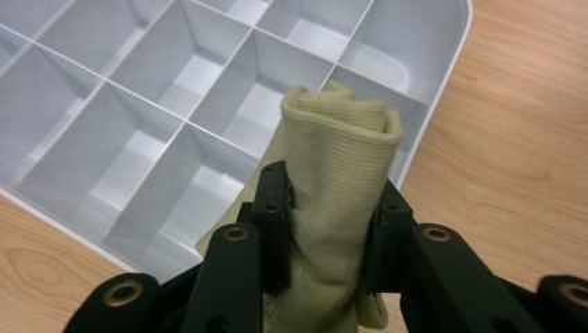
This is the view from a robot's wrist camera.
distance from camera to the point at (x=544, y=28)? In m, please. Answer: 0.267
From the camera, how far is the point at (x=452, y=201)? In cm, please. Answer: 21.8
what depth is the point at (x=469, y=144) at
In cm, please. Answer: 23.2
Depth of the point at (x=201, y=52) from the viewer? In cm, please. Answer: 25.7
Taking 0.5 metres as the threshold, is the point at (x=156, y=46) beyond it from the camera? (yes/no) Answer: No
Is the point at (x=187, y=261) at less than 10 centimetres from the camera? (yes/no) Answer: No
